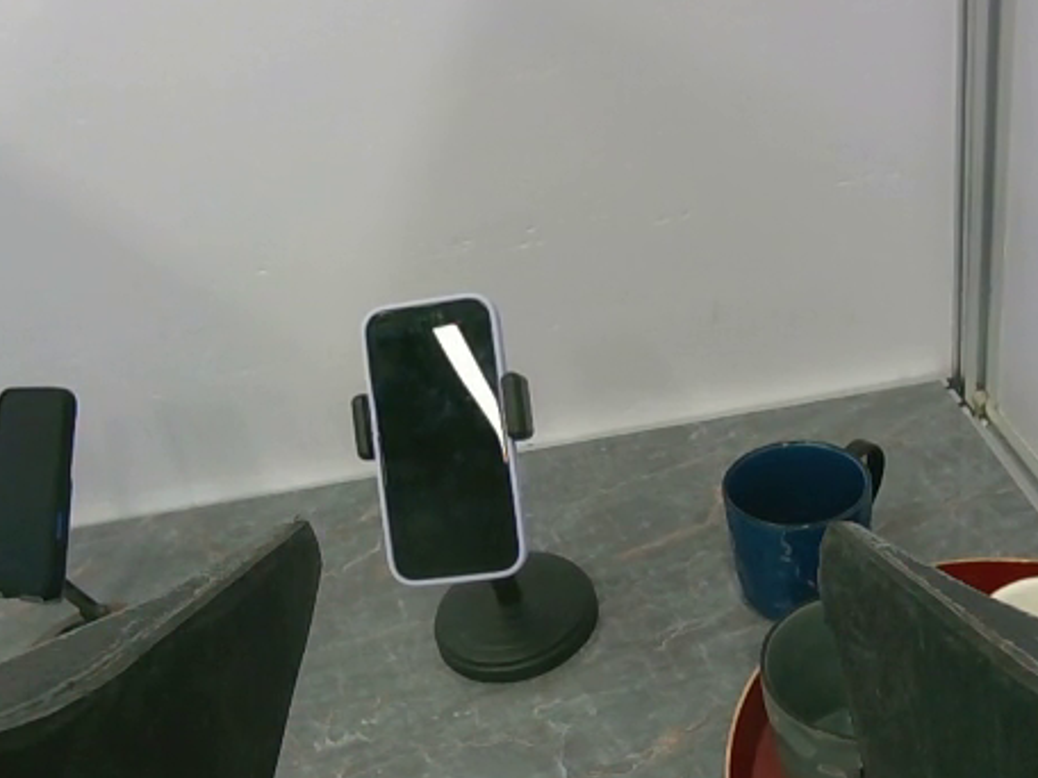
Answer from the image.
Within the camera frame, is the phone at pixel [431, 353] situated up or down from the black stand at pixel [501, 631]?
up

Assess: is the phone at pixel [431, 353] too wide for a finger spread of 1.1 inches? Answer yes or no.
yes

